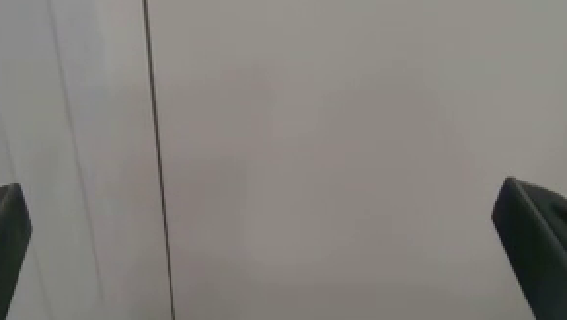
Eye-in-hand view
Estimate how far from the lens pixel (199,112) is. I'd estimate 46.1 cm.
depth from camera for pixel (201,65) Maybe 44.1 cm.
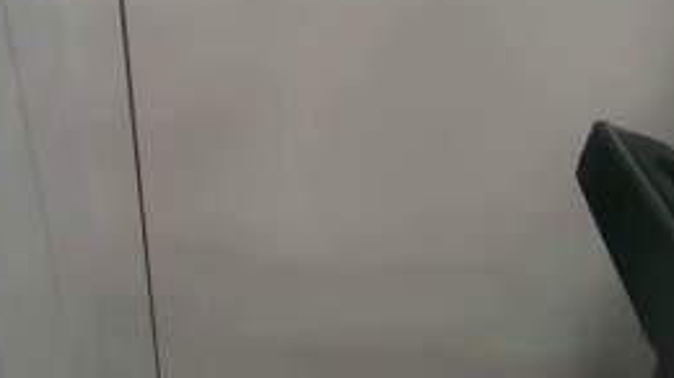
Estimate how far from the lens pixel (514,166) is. I'd estimate 54.0 cm.
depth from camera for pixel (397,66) Maybe 48.1 cm.
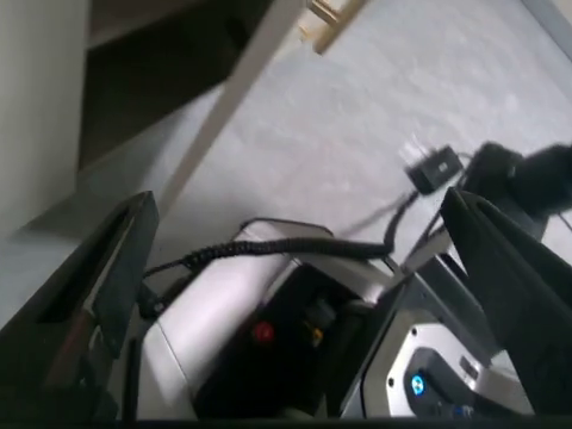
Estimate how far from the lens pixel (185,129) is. I'd estimate 80.0 cm.
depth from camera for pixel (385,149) Maybe 111.4 cm.
